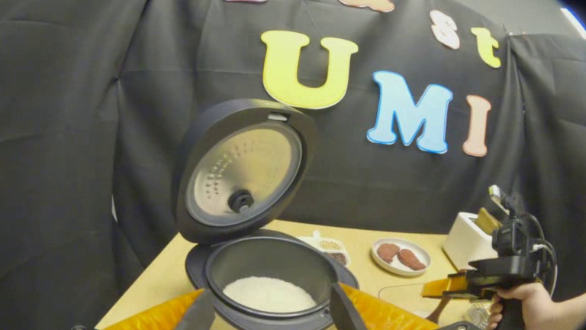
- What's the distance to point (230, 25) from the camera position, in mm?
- Approx. 793 millimeters.
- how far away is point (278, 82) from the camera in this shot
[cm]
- Approx. 83.9 centimeters.
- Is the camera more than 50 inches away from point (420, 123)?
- No.
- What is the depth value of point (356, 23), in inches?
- Approx. 31.9 inches.
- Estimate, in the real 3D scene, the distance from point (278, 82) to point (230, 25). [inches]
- Approx. 13.6 inches.
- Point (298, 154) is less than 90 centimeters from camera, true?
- Yes.
